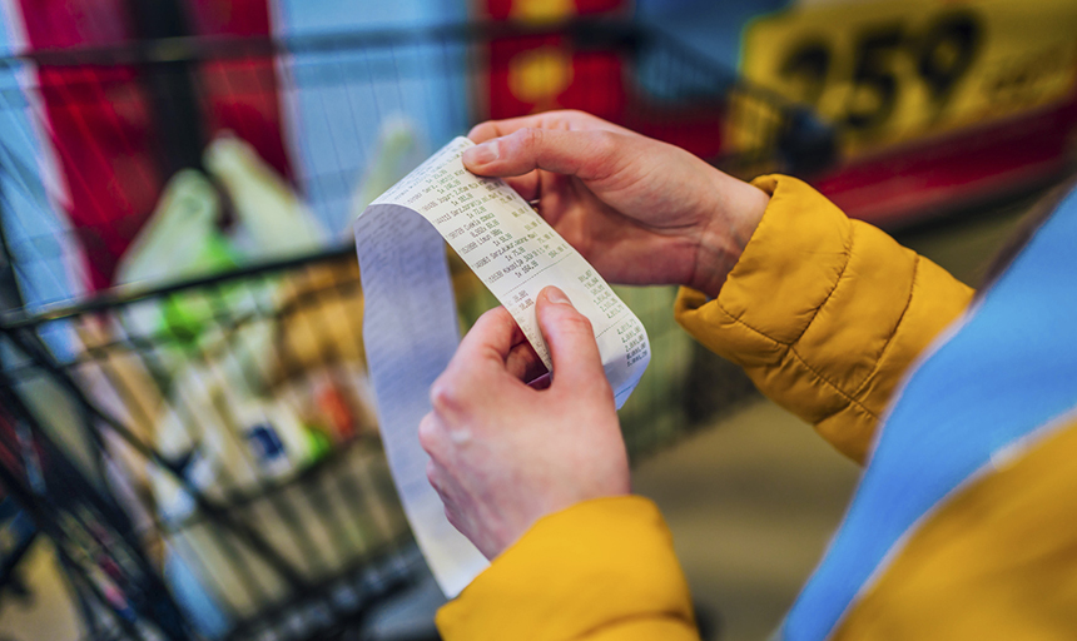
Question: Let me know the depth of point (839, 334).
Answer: 13.3 inches

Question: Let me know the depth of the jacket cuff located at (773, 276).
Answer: 13.1 inches

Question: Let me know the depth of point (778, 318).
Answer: 13.2 inches

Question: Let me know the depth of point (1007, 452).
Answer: 7.4 inches

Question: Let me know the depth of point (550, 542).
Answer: 8.9 inches

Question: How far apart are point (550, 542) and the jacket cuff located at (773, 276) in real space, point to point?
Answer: 7.3 inches

